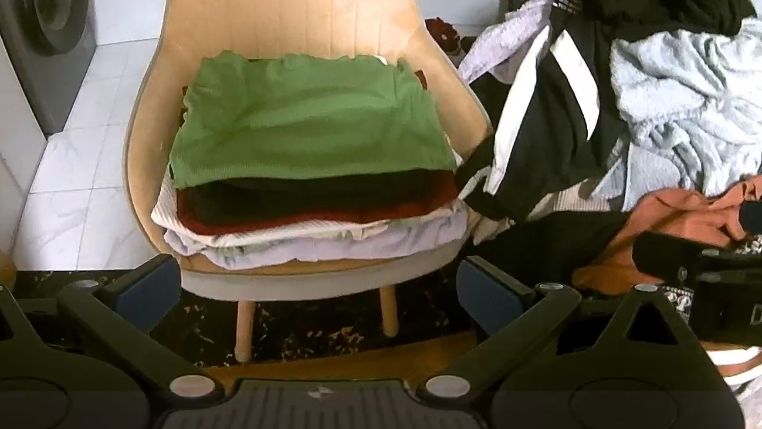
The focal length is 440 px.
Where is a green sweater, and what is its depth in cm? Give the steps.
Position in the image: (292, 117)
Edge pixels: (184, 121), (434, 104)
Size in the image = √((434 - 184)² + (121 - 104)²) = 251 px
Physical size ≈ 31.7 cm
Distance from the camera = focal length × physical size / size in the image = 440 × 31.7 / 251 = 55.6 cm
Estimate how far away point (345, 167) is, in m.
0.501
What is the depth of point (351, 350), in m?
0.849
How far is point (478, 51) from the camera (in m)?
0.671
